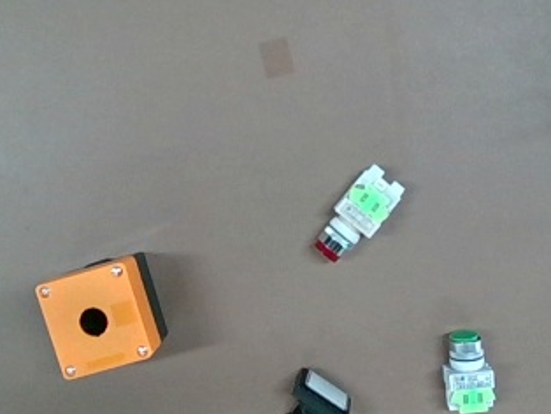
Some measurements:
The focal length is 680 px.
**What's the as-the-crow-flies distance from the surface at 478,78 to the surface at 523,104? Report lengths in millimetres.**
44

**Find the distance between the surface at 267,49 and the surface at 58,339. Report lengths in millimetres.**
281

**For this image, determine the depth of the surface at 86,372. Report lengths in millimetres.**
524

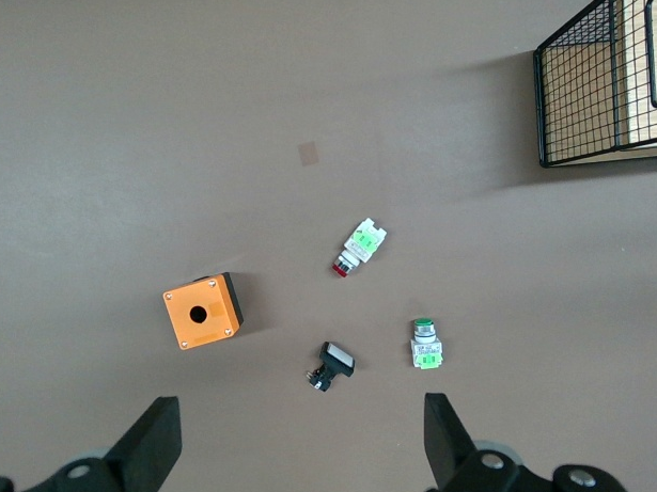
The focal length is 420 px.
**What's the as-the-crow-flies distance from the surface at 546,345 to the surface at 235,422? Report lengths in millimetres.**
457

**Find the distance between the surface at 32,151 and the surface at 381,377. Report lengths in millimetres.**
574

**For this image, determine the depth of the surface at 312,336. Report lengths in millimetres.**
582

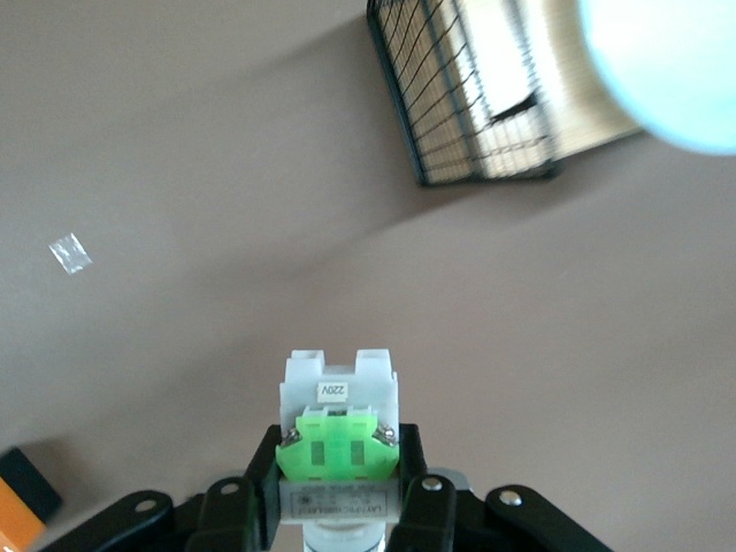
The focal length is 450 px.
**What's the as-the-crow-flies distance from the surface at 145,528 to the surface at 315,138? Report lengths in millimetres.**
342

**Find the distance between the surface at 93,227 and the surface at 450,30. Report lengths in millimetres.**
337

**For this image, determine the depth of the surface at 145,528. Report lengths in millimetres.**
101

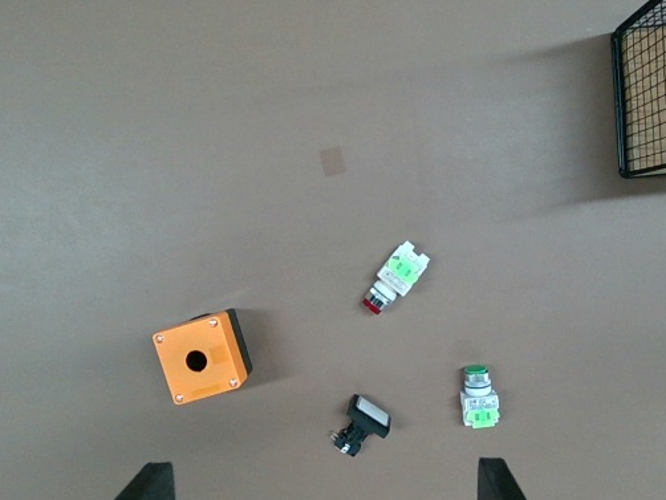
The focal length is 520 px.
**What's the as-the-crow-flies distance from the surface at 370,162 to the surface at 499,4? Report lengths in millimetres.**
217

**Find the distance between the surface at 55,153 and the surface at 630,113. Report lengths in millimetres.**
624

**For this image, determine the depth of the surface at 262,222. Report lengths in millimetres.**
574

